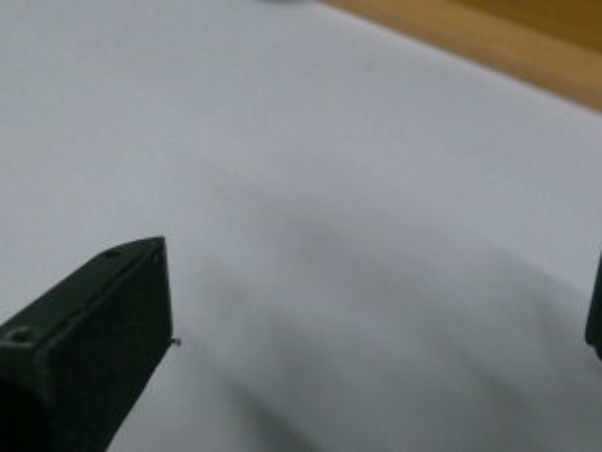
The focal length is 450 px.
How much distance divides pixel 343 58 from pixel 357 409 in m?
0.137

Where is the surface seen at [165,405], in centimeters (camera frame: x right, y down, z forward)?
(-3.6, 4.8, 12.2)

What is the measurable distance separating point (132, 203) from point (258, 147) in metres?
0.048

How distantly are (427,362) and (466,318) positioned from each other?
17mm

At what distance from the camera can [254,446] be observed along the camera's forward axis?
0.376ft

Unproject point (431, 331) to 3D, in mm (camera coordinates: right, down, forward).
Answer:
(37, 30, 125)

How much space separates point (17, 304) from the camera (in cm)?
14.1

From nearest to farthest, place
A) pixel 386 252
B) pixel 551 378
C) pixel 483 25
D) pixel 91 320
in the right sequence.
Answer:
pixel 91 320
pixel 551 378
pixel 386 252
pixel 483 25

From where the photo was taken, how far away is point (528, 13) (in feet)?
0.622

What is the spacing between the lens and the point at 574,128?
0.513ft

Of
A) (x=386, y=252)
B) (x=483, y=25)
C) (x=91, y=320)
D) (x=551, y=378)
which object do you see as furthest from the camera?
(x=483, y=25)

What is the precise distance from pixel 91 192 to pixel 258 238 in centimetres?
6.4

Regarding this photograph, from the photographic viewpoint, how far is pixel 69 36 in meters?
0.211

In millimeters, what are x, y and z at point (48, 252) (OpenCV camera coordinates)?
(-82, 9, 151)

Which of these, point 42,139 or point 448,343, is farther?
point 42,139

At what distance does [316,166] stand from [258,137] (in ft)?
0.086

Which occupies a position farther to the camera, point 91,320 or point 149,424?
point 149,424

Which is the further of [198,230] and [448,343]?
[198,230]

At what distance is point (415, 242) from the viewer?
0.458 ft

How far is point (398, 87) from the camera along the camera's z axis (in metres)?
0.175

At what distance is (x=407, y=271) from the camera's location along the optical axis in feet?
0.442

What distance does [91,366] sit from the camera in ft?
0.221

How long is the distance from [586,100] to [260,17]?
0.143 meters
